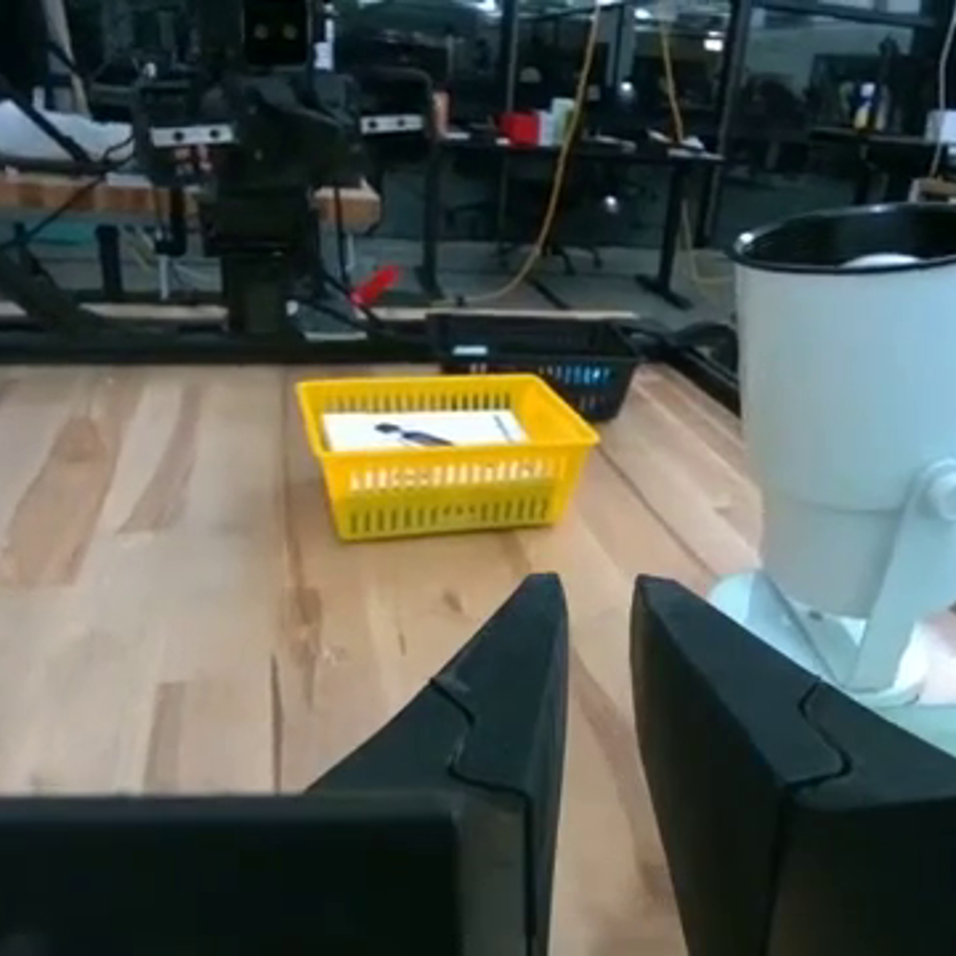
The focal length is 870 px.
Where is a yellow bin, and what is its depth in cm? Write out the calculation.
Pixel: (410, 492)
Opposite edges: (320, 461), (591, 448)
Size in the image = √((591 − 320)² + (461 − 448)²) = 271 px
Actual size ≈ 14.3 cm
Distance = focal length × actual size / size in the image = 870 × 14.3 / 271 = 45.9 cm
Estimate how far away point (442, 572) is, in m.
0.440
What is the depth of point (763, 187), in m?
4.549
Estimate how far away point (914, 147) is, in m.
3.857
